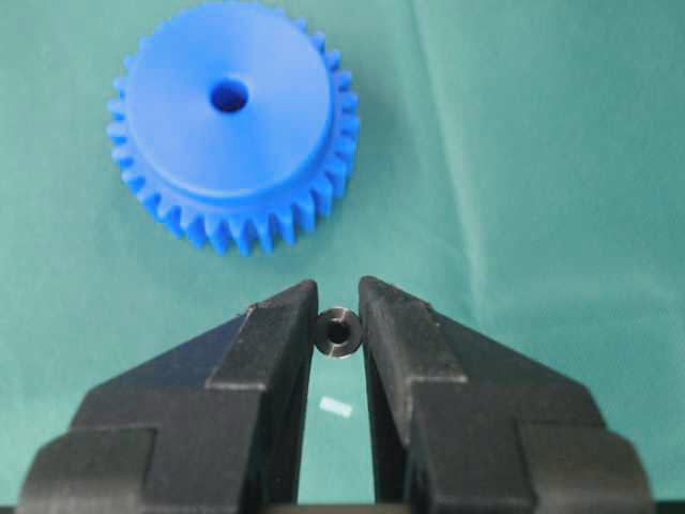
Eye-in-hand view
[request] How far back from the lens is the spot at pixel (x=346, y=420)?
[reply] ~25.9 centimeters
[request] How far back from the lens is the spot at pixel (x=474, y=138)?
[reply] ~27.4 centimeters
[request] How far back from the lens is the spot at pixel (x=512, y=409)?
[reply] ~8.4 centimeters
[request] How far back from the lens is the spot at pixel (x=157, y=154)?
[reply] ~22.8 centimeters
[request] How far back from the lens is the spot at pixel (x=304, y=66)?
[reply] ~23.6 centimeters
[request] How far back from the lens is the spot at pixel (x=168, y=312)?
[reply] ~26.4 centimeters
